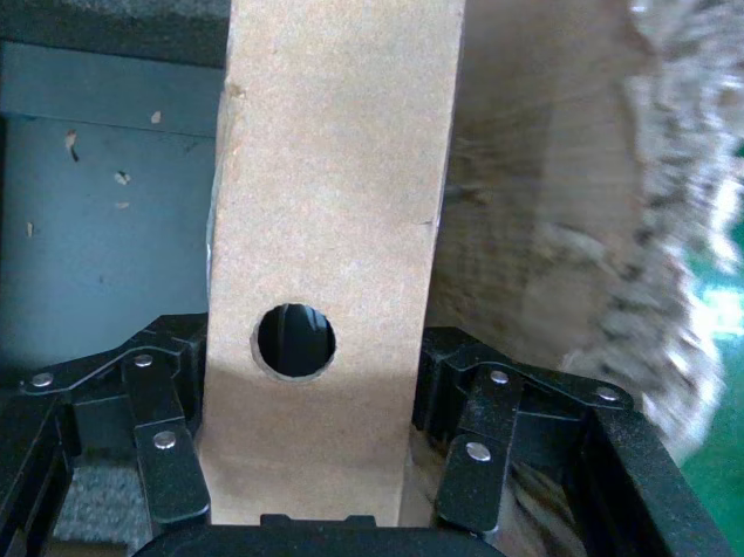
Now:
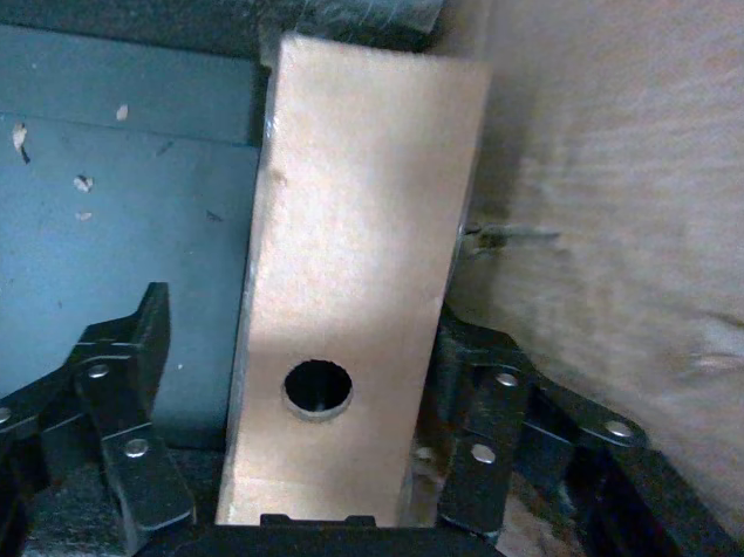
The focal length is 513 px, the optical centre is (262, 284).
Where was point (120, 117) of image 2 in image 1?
[154, 121]
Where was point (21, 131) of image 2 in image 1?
[72, 136]
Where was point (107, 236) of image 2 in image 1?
[141, 222]
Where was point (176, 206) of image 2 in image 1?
[199, 196]
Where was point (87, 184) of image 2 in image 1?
[125, 178]
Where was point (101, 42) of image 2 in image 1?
[139, 62]
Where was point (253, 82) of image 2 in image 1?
hidden
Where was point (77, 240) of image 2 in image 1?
[117, 225]
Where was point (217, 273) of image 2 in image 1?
hidden
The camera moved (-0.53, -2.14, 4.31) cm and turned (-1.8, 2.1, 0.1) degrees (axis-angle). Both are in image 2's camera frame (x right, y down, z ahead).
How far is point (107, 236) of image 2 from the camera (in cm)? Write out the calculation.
Match in image 1: (141, 222)
Lens distortion: small
With the camera's turn undone = (141, 222) rotated by (1.8, -2.1, -0.1) degrees = (120, 205)
Shift in y = 205 − 236 = -31 px
Pixels from centre = 205 − 284 = -79 px
Depth = (focal length × move down − pixels from centre × move ahead) / shift = (513 × (-2.14) − (-79) × 4.31) / (-31) = (-1097.82 − (-340.49)) / (-31) = -757.33 / (-31) = 24.4 cm
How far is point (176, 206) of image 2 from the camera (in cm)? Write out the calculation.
Match in image 1: (199, 196)
Lens distortion: small
With the camera's turn undone = (199, 196) rotated by (1.8, -2.1, -0.1) degrees = (179, 179)
Shift in y = 179 − 206 = -27 px
Pixels from centre = 179 − 284 = -105 px
Depth = (focal length × move down − pixels from centre × move ahead) / shift = (513 × (-2.14) − (-105) × 4.31) / (-27) = (-1097.82 − (-452.55)) / (-27) = -645.27 / (-27) = 23.9 cm
